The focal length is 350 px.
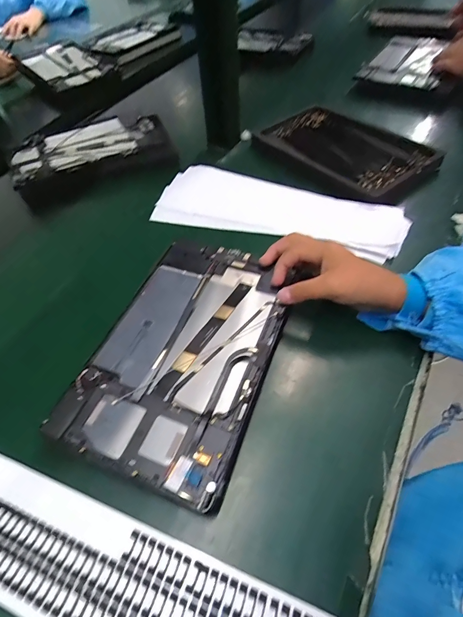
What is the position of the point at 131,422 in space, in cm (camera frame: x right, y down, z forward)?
(-7.9, 9.0, 27.8)

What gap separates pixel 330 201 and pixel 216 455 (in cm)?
35.5

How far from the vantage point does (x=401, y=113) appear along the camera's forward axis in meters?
0.686

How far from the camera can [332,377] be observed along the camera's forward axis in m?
0.331

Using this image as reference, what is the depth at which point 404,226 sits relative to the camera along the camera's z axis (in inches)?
17.33

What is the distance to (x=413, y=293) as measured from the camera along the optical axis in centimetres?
30.9

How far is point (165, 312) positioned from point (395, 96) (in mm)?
636

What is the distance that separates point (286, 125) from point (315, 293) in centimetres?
37.8

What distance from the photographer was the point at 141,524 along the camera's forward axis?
0.843 feet

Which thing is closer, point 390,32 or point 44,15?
point 390,32

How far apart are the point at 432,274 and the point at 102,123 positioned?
1.958 feet

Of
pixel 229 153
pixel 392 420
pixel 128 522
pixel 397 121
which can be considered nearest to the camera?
pixel 128 522

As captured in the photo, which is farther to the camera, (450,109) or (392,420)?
(450,109)

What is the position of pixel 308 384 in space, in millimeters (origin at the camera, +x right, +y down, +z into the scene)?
(73, 72, 332)

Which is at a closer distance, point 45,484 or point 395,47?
point 45,484

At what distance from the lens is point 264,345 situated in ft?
1.030

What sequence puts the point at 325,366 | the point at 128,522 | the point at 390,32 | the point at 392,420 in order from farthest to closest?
the point at 390,32
the point at 325,366
the point at 392,420
the point at 128,522

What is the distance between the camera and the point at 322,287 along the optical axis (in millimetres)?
310

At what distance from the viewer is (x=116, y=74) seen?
0.748 meters

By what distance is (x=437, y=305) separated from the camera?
30.1 centimetres

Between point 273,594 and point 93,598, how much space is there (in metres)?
0.120

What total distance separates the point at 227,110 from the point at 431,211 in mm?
325

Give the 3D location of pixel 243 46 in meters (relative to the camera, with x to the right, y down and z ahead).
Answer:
(0.029, -0.632, 0.842)
